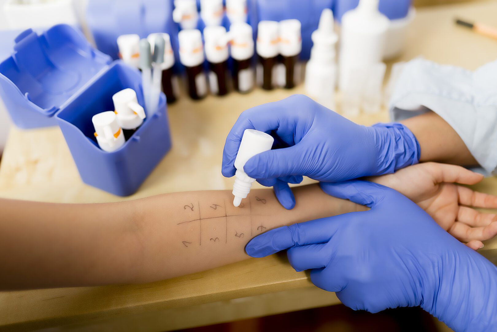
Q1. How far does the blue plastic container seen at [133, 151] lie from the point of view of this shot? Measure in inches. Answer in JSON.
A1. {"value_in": 17.6}

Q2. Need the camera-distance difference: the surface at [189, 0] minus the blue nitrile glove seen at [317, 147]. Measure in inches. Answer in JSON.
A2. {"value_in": 4.8}

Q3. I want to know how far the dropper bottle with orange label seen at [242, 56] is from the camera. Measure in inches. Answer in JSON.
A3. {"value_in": 21.2}

